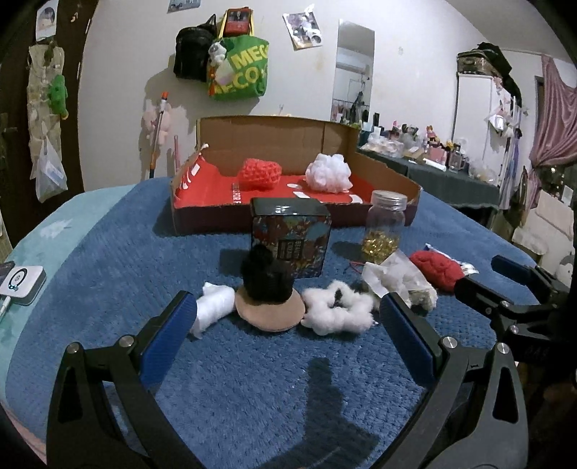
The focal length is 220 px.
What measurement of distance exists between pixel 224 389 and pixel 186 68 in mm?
1300

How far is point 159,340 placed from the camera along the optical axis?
0.224 ft

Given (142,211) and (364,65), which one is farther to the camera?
(364,65)

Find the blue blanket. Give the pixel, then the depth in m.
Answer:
(252, 379), 0.113 m

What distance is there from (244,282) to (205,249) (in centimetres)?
9.6

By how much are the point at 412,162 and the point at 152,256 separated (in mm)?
1180

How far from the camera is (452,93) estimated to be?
4.443 feet

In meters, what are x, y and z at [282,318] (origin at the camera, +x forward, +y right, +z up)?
(0.149, -0.003, -0.062)

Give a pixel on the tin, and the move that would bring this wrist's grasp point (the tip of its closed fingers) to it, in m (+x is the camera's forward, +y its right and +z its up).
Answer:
(291, 240), offset (0.058, 0.005, 0.027)

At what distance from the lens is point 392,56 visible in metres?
1.137

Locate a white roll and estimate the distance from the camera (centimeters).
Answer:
(214,306), 13.8 centimeters

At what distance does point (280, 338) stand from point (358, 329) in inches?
2.18

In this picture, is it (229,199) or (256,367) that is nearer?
(256,367)

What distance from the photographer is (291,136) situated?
0.473 m

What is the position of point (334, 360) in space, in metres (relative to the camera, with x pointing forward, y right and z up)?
(0.130, 0.033, -0.088)

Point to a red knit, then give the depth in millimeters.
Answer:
(260, 174), 386 millimeters

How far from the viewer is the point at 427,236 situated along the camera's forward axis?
0.306m

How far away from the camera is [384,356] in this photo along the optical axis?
13.0cm

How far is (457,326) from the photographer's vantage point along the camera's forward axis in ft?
0.481

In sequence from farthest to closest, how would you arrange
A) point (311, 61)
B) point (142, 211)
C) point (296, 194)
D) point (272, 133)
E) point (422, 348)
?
point (311, 61) > point (272, 133) > point (296, 194) > point (142, 211) > point (422, 348)

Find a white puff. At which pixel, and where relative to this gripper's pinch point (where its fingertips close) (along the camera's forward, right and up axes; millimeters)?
[329,172], offset (279, 82, 145)

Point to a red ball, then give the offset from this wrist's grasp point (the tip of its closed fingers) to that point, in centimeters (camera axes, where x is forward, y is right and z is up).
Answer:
(438, 268), offset (6.3, 16.2, -0.6)

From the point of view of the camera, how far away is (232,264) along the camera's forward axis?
215 millimetres
